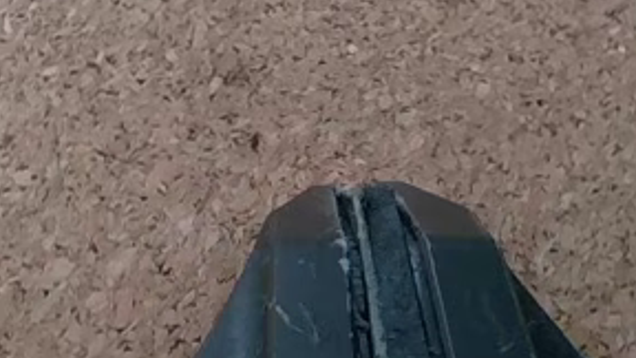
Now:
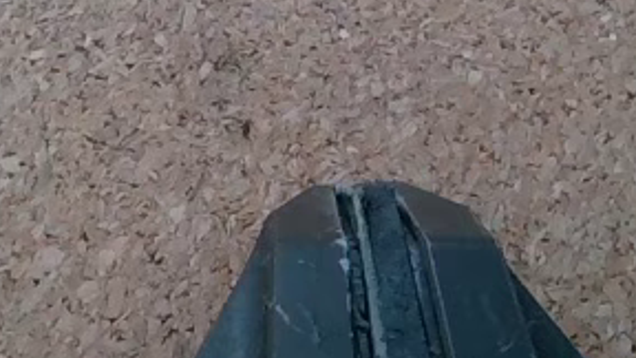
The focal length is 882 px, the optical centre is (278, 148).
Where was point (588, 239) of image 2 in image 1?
[597, 250]
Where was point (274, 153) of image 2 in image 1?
[282, 166]
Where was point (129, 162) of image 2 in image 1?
[138, 175]
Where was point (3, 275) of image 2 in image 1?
[13, 285]
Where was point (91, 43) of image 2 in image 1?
[103, 59]
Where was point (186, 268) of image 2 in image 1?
[194, 279]
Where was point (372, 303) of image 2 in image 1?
on the gripper
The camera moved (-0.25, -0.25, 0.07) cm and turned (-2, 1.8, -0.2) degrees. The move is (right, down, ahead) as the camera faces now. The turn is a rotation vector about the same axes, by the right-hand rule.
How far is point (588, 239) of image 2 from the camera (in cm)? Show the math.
Same point in image 1: (597, 250)
Lens distortion: small
Without the rotation = (597, 250) rotated by (2, -1.8, 0.2) degrees = (565, 219)
Shift in x = 565 - 588 = -23 px
Pixels from centre = 565 - 278 = 287 px
Depth = (focal length * move right - pixels from centre * move ahead) / shift = (882 * (-0.25) - 287 * 0.07) / (-23) = (-220.5 - 20.09) / (-23) = -240.59 / (-23) = 10.5 cm
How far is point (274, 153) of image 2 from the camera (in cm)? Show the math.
Same point in image 1: (282, 166)
Lens distortion: small
Without the rotation = (282, 166) rotated by (2, -1.8, 0.2) degrees = (254, 135)
Shift in x = 254 - 274 = -20 px
Pixels from centre = 254 - 278 = -24 px
Depth = (focal length * move right - pixels from centre * move ahead) / shift = (882 * (-0.25) - (-24) * 0.07) / (-20) = (-220.5 - (-1.68)) / (-20) = -218.82 / (-20) = 10.9 cm
